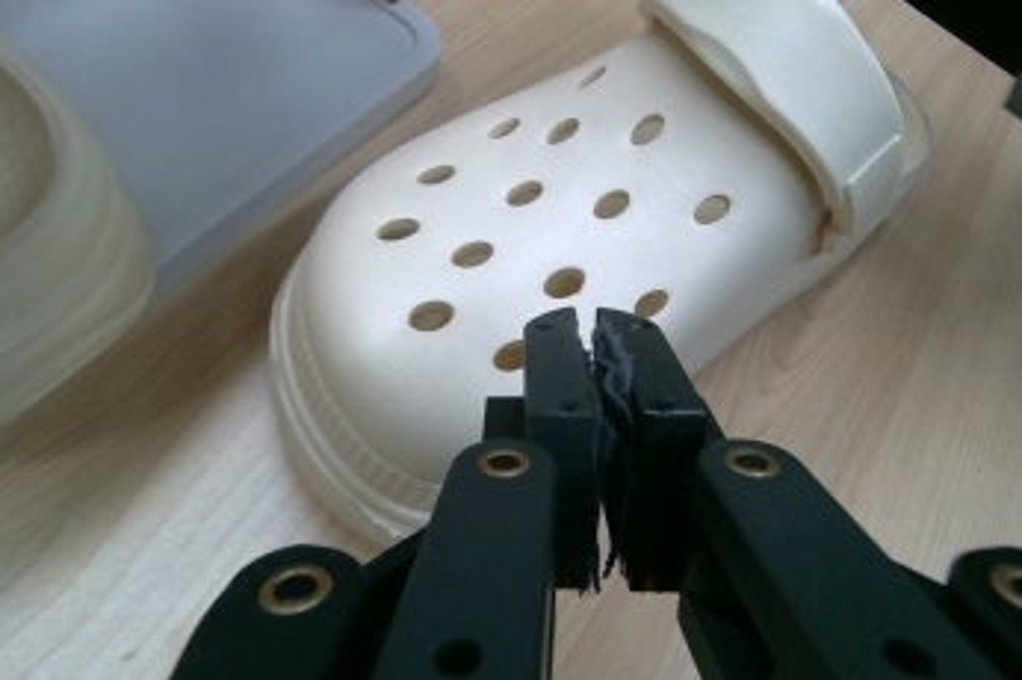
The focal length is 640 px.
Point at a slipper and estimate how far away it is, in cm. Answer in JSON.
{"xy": [660, 187], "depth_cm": 15.8}
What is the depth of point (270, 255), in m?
0.201
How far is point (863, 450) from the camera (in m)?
0.228
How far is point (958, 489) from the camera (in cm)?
23.2
